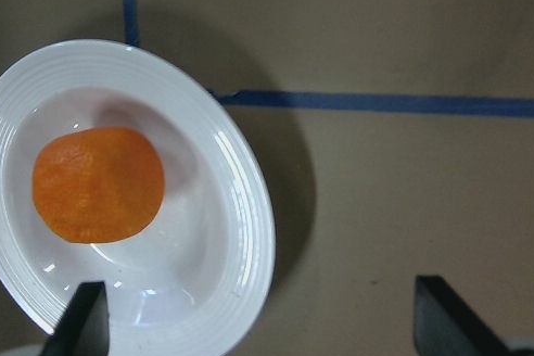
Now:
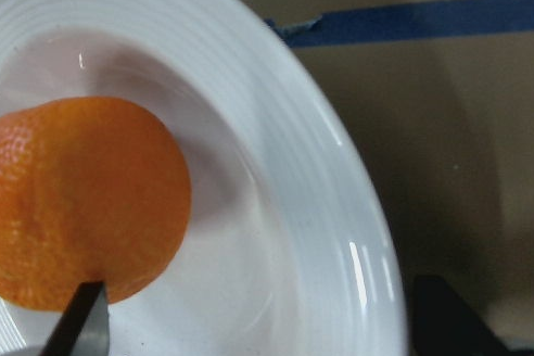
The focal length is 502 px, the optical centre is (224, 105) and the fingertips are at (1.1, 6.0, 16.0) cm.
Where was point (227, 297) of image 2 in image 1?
[178, 238]
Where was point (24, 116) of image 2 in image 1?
[86, 140]
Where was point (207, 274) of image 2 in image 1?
[167, 225]
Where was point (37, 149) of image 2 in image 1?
[101, 159]
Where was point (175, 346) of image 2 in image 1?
[143, 269]
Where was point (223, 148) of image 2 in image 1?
[182, 154]
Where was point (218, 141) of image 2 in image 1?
[180, 151]
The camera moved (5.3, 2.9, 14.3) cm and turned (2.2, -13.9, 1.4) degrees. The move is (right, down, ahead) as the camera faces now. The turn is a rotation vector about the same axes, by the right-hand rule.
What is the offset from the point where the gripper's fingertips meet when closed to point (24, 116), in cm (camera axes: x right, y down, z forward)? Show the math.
Match in image 1: (86, 140)
Lens distortion: small
Without the rotation = (86, 140) rotated by (-2.2, 13.9, -1.4) degrees = (212, 160)
Disparity in x = 212 − 24 = 188 px
Pixels from centre = 212 − 224 = -12 px
Depth = (focal length × move right − pixels from centre × move ahead) ÷ disparity = (502 × 5.3 − (-12) × 14.3) ÷ 188 = (2660.6 − (-171.6)) ÷ 188 = 2832.2 ÷ 188 = 15.1 cm
Right of the camera = (x − centre x) × depth ÷ focal length = (24 − 224) × 15.1 ÷ 502 = -6.0 cm
Down from the camera = (y − centre y) × depth ÷ focal length = (116 − 105) × 15.1 ÷ 502 = 0.3 cm
Offset = (right, down, depth) − fingertips = (-6.0, 0.3, 15.1) − (1.1, 6.0, 16.0) = (-7.1, -5.7, -0.9) cm
Is that point where the fingertips would close? no
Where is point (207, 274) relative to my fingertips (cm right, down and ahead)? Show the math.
Match in image 1: (167, 225)
Lens distortion: small
Without the rotation = (167, 225) rotated by (-2.2, 13.9, -1.4) degrees = (293, 246)
Disparity in x = 293 − 207 = 86 px
Pixels from centre = 293 − 224 = 69 px
Depth = (focal length × move right − pixels from centre × move ahead) ÷ disparity = (502 × 5.3 − 69 × 14.3) ÷ 86 = (2660.6 − 986.7) ÷ 86 = 1673.9 ÷ 86 = 19.5 cm
Right of the camera = (x − centre x) × depth ÷ focal length = (207 − 224) × 19.5 ÷ 502 = -0.7 cm
Down from the camera = (y − centre y) × depth ÷ focal length = (274 − 105) × 19.5 ÷ 502 = 6.6 cm
Offset = (right, down, depth) − fingertips = (-0.7, 6.6, 19.5) − (1.1, 6.0, 16.0) = (-1.8, 0.6, 3.5) cm
Is that point where the fingertips would close? no
